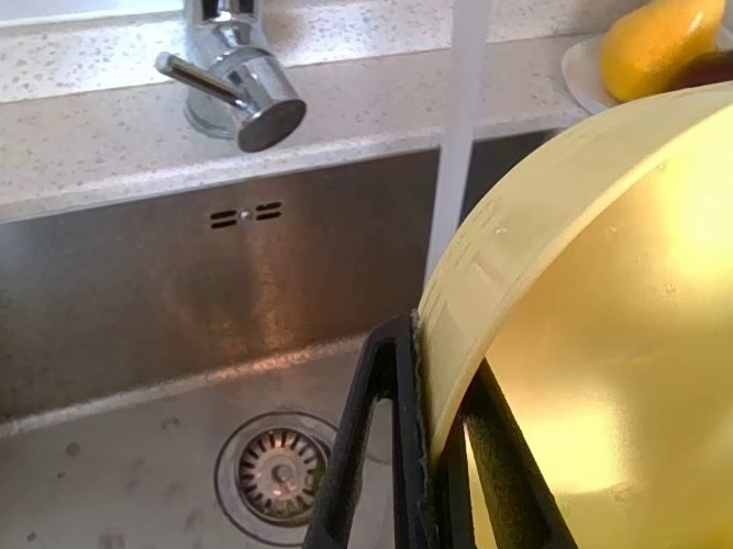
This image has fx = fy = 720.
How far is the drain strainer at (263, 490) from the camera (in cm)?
57.3
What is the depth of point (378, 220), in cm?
51.3
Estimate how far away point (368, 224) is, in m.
0.51
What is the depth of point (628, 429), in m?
0.20
